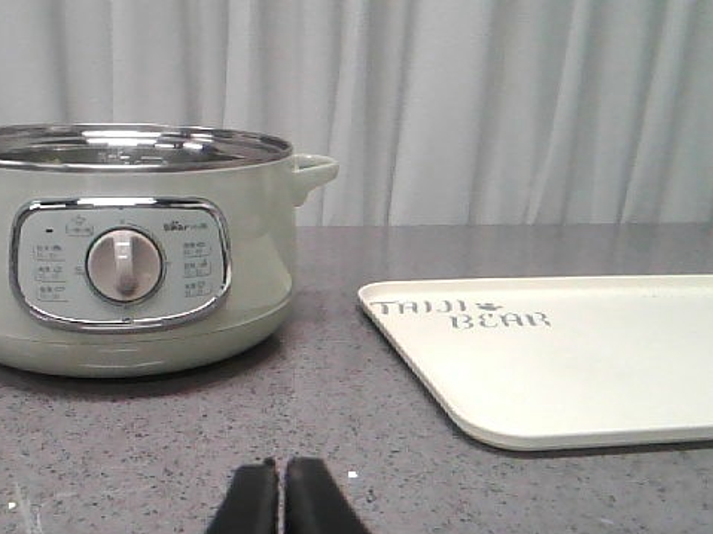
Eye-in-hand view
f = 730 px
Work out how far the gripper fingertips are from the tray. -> The gap is 43.6 centimetres.
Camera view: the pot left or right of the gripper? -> The answer is left.
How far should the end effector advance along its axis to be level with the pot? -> I'd say 27.8 centimetres.
